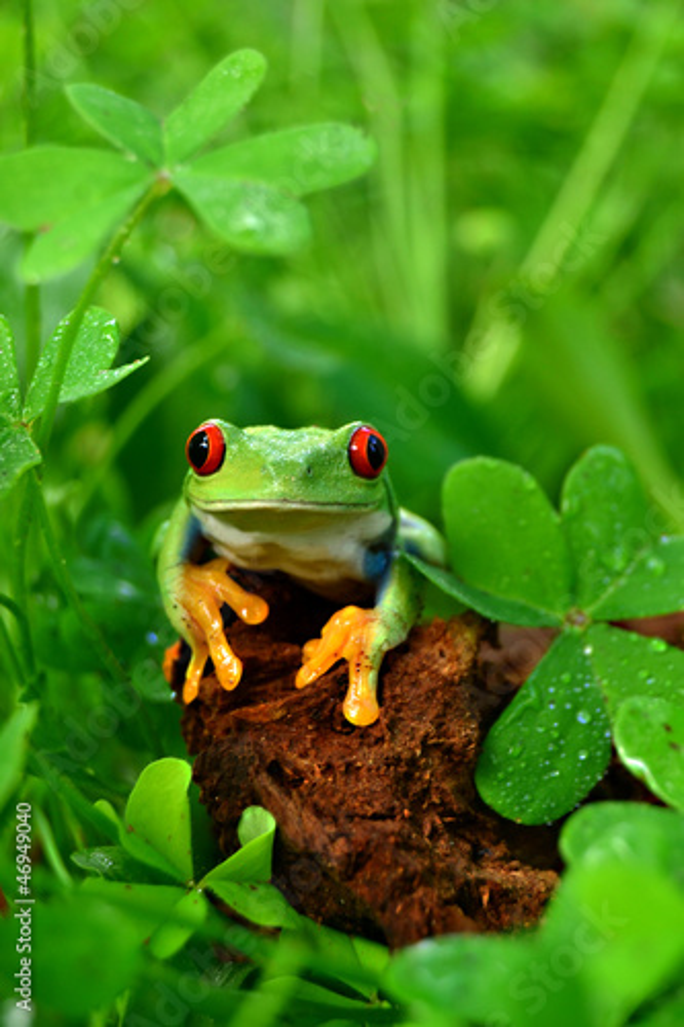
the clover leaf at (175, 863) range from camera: 14.9 cm.
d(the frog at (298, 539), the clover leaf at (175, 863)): 4.0 cm.
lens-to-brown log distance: 15.2 cm.
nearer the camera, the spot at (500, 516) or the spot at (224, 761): The spot at (224, 761).
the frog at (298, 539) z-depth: 17.2 cm.
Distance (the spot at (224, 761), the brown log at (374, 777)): 1.5 cm.
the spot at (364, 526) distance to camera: 17.6 cm.
